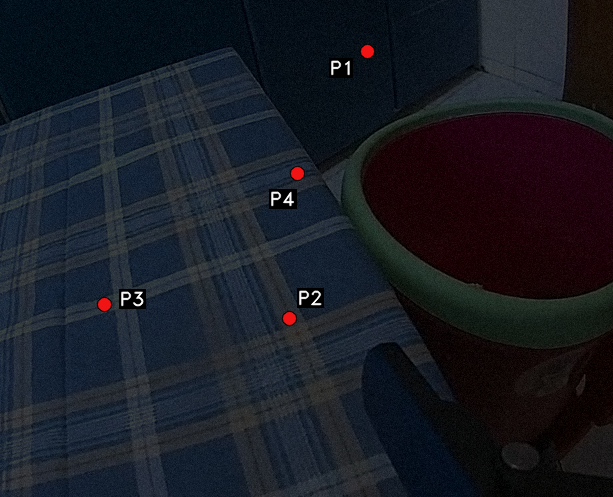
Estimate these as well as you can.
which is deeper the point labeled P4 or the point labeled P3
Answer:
The point labeled P4.
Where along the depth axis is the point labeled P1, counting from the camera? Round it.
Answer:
117 centimetres.
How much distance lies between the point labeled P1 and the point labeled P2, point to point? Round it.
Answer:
102 centimetres.
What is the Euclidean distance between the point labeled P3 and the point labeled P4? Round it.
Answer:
16 centimetres.
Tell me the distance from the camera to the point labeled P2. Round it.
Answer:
28 centimetres.
